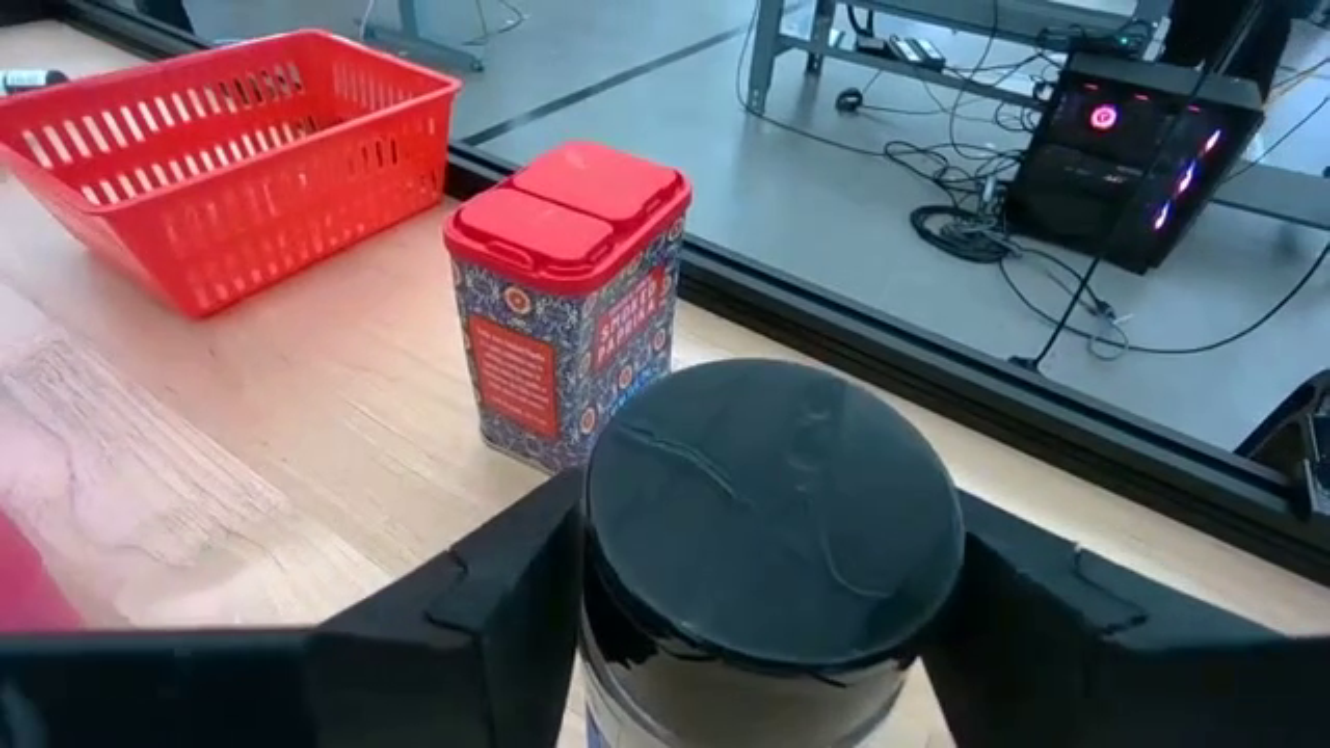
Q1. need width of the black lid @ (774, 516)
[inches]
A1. 1.7 inches

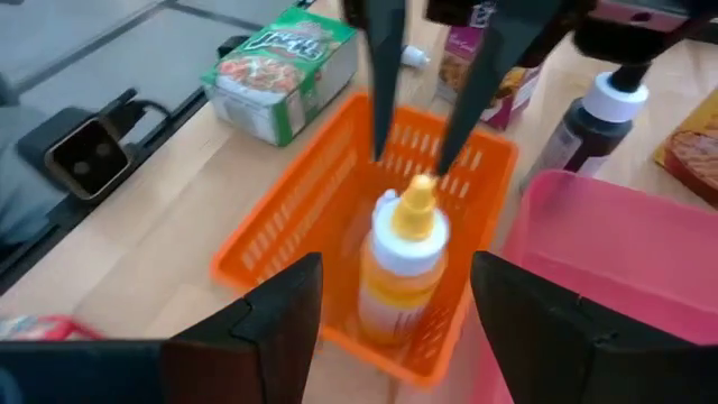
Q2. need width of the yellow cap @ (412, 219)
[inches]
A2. 0.5 inches

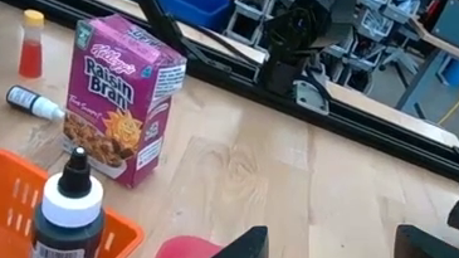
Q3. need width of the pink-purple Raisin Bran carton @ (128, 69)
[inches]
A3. 3.1 inches

